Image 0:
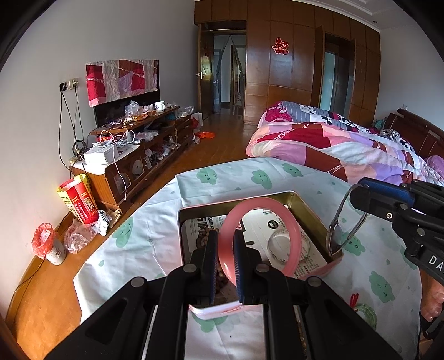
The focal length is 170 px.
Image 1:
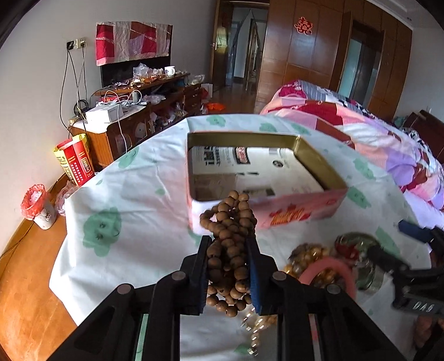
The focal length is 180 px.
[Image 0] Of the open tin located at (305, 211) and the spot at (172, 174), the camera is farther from the spot at (172, 174).
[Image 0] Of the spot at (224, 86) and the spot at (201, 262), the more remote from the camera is the spot at (224, 86).
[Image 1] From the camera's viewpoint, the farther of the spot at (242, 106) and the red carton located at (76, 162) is the spot at (242, 106).
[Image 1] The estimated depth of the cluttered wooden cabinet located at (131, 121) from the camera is 103.5 centimeters.
